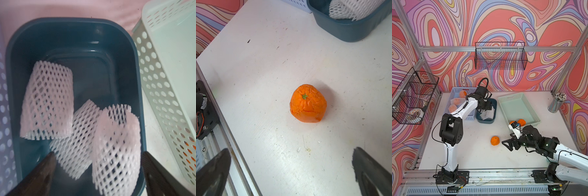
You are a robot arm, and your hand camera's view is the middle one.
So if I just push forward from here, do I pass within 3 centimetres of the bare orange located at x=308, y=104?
No
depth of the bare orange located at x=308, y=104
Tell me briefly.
Looks like 20.6 centimetres.
